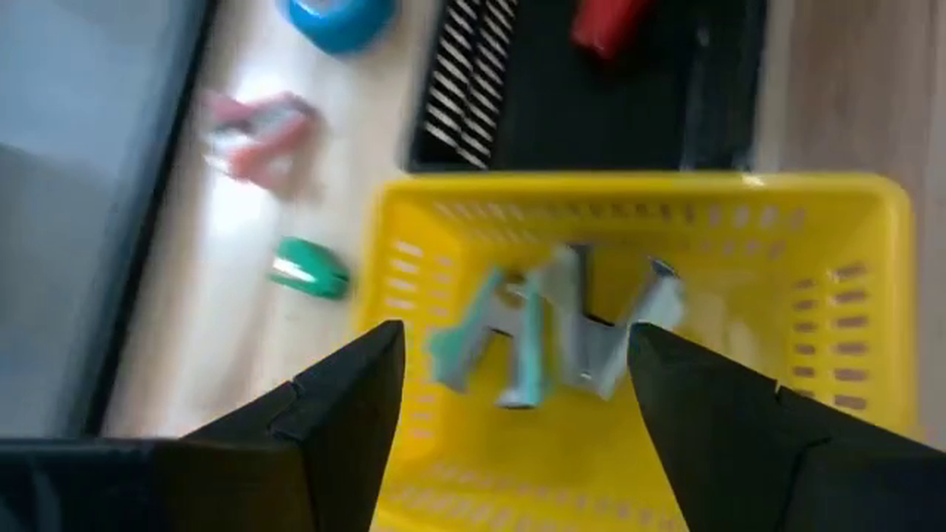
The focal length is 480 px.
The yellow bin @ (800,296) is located 0.114 metres from the end effector's fingertips.
